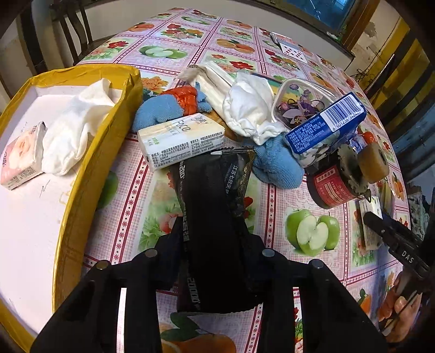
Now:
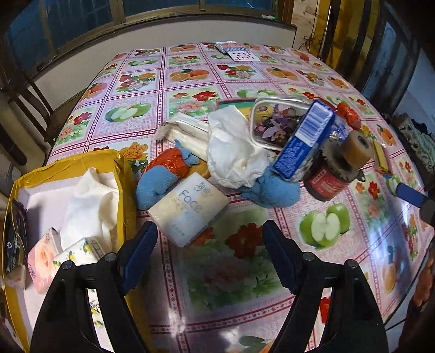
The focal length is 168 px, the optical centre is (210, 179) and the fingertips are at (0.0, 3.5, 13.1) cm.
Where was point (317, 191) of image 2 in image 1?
[318, 191]
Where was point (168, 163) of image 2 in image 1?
[180, 95]
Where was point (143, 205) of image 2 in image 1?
[137, 127]
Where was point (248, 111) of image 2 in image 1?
[278, 88]
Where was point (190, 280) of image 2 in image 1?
[148, 221]
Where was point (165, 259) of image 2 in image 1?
[134, 189]
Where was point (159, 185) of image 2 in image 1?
[161, 113]
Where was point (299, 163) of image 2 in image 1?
[315, 142]
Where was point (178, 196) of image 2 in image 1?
[173, 123]
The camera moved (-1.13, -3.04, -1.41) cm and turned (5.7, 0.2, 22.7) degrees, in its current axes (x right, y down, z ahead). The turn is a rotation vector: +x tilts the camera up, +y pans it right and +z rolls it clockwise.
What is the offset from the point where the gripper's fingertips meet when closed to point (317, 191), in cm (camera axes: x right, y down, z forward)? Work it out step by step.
Match in image 1: (318, 191)
Lens distortion: too large to triangulate
Estimated depth ~ 16.0 cm
Right of the camera ~ 12.0 cm
Down from the camera ~ 1.4 cm
Offset = (right, down, depth) - fingertips = (12.0, 1.4, 16.0) - (0.0, 3.5, 13.1) = (12.0, -2.1, 2.9) cm
Would closing now pinch that exact spot? no
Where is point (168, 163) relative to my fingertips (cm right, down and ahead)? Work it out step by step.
Match in image 1: (180, 95)
Lens distortion: too large to triangulate
Estimated depth ~ 16.4 cm
Right of the camera = (x - centre x) * depth / focal length = (168 - 210) * 16.4 / 168 = -4.1 cm
Down from the camera = (y - centre y) * depth / focal length = (163 - 179) * 16.4 / 168 = -1.6 cm
Offset = (right, down, depth) - fingertips = (-4.1, -1.6, 16.4) - (0.0, 3.5, 13.1) = (-4.1, -5.1, 3.3) cm
Would closing now pinch that exact spot? no
